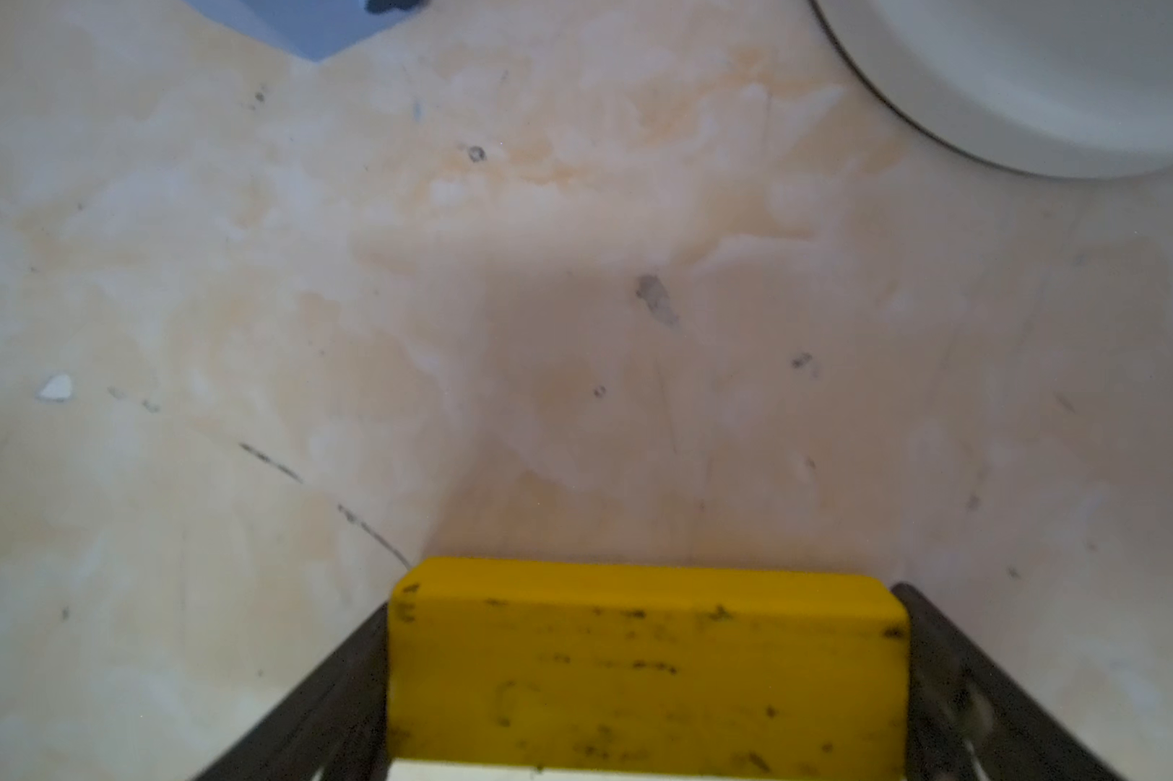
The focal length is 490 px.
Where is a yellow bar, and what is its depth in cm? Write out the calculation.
Pixel: (669, 671)
Endpoints: (390, 657), (907, 682)
Size in the image = sqrt((907 - 390)**2 + (682 - 657)**2) = 518 px
Physical size ~ 8.5 cm
Depth = focal length * physical size / size in the image = 490 * 8.5 / 518 = 8.0 cm
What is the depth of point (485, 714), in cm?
7.9
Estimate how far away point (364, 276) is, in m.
0.100
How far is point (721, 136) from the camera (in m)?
0.098
